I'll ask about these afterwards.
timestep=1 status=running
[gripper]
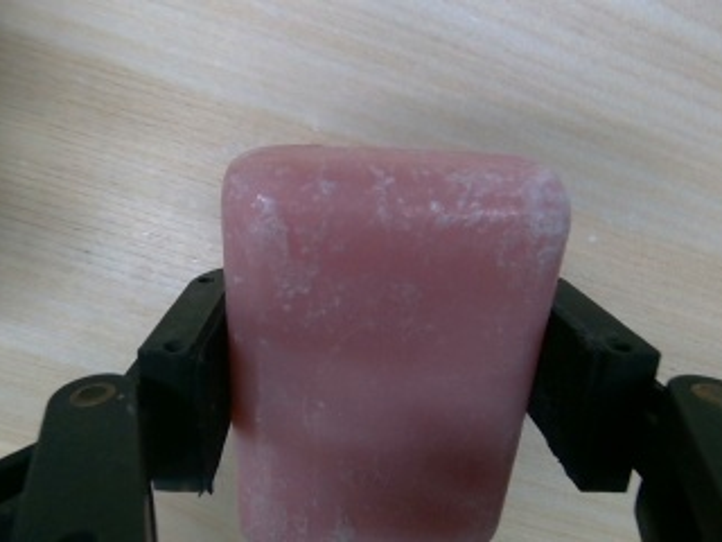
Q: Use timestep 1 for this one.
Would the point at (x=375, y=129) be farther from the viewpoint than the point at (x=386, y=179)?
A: Yes.
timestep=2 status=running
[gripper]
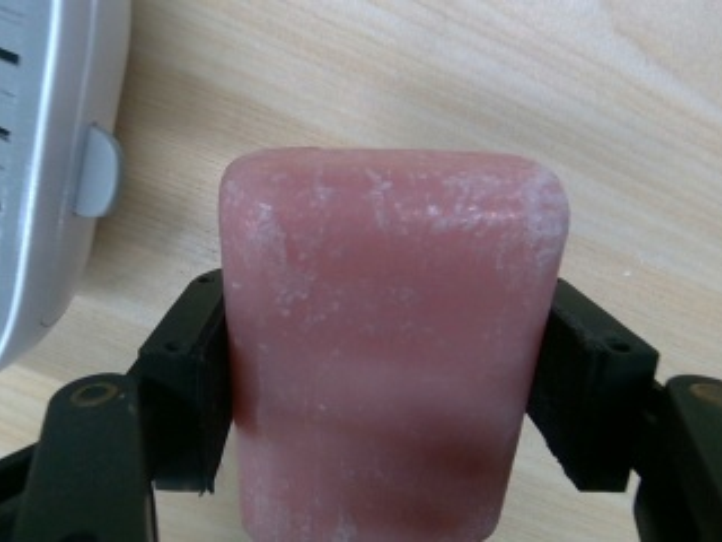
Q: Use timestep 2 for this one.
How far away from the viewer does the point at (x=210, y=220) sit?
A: Close to 5.9 in.
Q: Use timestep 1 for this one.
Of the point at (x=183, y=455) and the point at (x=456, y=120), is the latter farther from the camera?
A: Yes.
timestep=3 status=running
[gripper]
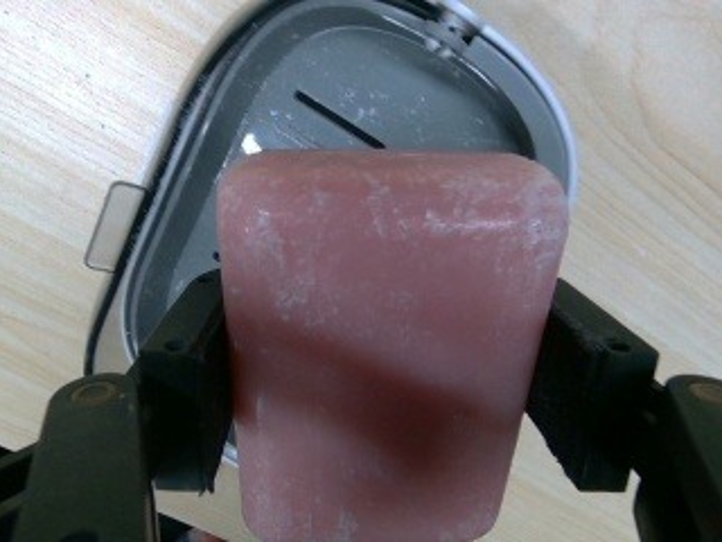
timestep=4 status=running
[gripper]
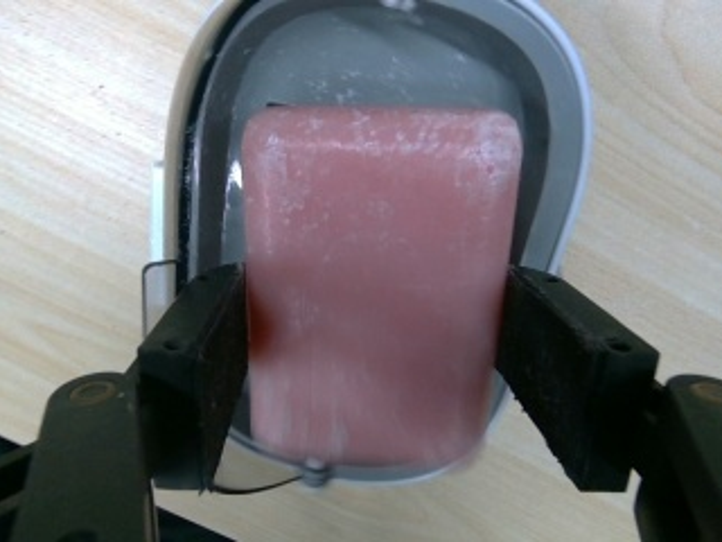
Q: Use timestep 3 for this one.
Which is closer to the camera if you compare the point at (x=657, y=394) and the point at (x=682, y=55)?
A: the point at (x=657, y=394)
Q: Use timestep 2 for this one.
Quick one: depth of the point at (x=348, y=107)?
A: 5.6 in or so.
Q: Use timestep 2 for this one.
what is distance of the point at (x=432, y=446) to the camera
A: Estimated at 3.2 in.
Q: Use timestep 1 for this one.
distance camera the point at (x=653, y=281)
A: 5.1 in.
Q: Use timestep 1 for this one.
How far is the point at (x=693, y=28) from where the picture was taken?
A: Its depth is about 4.4 in.
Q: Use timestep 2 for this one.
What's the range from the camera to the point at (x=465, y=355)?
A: I'd say 3.0 in.
